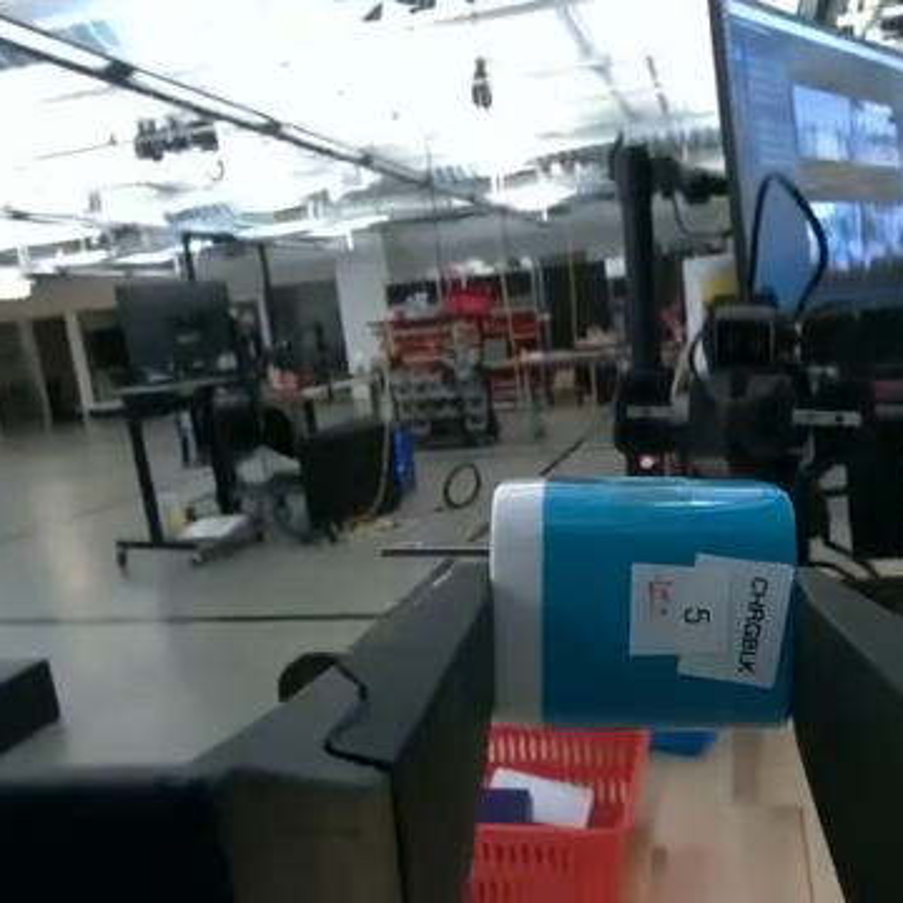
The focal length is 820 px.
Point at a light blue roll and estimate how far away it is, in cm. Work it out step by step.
Position in the image: (640, 565)
Opposite edges: (642, 480), (642, 726)
Size in pixels = 726 - 480 = 246 px
Actual size ≈ 3.1 cm
Distance = focal length × actual size / size in pixels = 820 × 3.1 / 246 = 10.3 cm
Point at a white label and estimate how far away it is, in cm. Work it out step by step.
Position in the image: (751, 580)
Opposite edges: (727, 680), (746, 563)
Size in pixels = √((746 - 727)² + (680 - 563)²) = 119 px
Actual size ≈ 1.5 cm
Distance = focal length × actual size / size in pixels = 820 × 1.5 / 119 = 10.3 cm
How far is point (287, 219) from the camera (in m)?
4.388
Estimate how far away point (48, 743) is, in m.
1.999
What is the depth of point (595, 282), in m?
4.304
